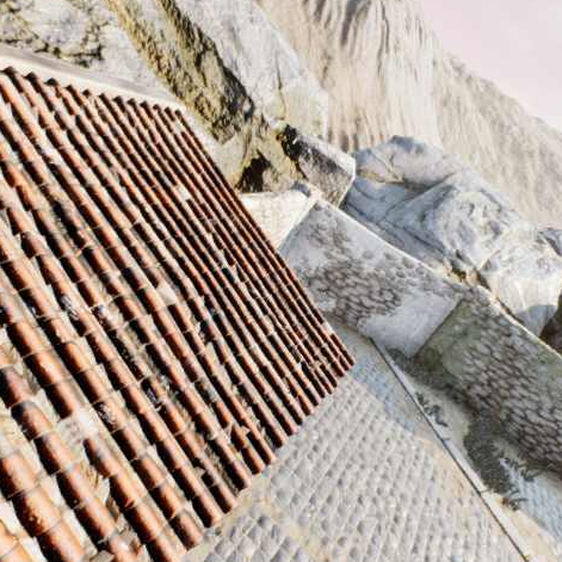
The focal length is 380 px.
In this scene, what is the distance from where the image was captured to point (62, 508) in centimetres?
211

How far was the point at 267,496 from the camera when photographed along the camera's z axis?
6.21 m

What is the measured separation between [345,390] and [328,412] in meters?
1.10

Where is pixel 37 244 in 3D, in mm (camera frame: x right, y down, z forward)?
(-1712, -247, 2876)

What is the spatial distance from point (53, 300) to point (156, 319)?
737 mm

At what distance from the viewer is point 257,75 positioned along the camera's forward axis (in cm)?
1181

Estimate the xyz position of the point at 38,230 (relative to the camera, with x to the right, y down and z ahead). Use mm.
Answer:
(-1791, -357, 3029)

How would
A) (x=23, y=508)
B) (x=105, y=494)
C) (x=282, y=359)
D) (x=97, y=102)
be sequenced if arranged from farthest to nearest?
1. (x=97, y=102)
2. (x=282, y=359)
3. (x=105, y=494)
4. (x=23, y=508)

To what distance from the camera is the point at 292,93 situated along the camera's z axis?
1294 centimetres

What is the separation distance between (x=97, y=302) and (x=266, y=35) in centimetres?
1263

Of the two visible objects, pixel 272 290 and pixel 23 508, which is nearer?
pixel 23 508

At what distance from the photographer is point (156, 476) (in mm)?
2436

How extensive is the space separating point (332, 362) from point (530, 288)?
37.2ft

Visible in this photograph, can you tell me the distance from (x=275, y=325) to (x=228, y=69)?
30.9 ft

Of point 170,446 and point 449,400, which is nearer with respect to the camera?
point 170,446

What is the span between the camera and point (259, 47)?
12326 mm

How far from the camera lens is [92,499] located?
2173mm

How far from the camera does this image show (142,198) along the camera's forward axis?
4008mm

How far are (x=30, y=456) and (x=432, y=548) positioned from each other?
740cm

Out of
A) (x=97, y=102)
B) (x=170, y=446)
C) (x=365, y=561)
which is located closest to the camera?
(x=170, y=446)

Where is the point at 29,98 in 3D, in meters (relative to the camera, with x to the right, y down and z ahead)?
(-2.22, -1.60, 3.71)

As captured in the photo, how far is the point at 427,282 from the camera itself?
1118 centimetres
